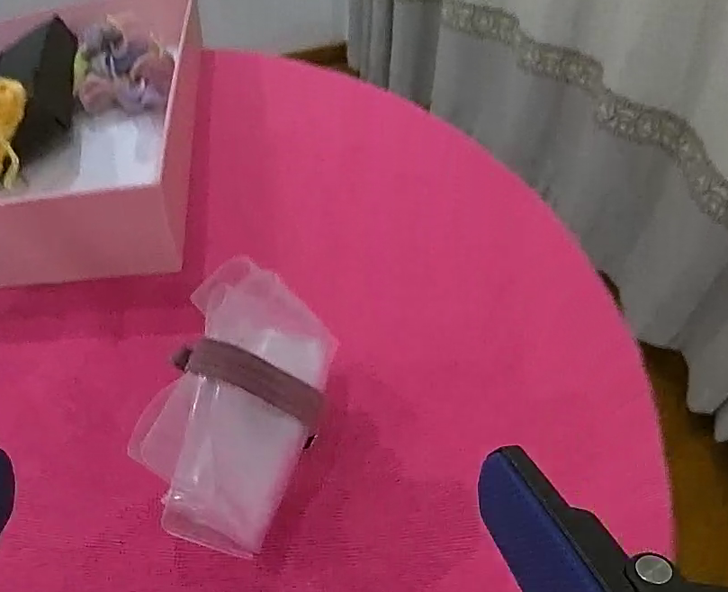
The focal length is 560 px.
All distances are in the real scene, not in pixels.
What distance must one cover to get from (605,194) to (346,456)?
3.467ft

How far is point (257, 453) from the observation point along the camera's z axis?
148 millimetres

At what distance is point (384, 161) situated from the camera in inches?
11.23

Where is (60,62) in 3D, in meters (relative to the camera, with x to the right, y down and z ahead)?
(-0.180, -0.147, 0.283)

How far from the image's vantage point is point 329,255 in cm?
23.9

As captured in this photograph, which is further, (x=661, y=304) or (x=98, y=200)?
(x=661, y=304)

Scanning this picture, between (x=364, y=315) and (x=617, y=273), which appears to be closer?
(x=364, y=315)

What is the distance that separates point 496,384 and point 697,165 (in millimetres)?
897

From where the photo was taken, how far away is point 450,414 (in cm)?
19.3

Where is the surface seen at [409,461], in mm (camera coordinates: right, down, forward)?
(17, 55, 180)

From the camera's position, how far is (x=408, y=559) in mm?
158

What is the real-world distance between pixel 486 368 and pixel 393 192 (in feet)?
0.34

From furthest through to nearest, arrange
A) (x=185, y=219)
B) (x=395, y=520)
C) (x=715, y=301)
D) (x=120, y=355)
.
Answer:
(x=715, y=301), (x=185, y=219), (x=120, y=355), (x=395, y=520)

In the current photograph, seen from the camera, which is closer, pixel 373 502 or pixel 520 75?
pixel 373 502

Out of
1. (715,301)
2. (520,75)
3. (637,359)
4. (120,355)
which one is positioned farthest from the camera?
(520,75)

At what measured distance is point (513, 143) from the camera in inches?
49.50

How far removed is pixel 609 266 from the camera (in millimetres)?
1182

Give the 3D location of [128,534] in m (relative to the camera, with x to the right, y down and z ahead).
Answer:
(-0.071, 0.076, 0.152)

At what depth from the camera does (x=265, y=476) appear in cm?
14.7

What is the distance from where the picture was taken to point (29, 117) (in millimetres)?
233

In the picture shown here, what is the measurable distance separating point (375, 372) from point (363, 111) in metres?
0.18

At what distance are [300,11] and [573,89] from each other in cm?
104.0

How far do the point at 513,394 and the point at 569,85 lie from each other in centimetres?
108.4
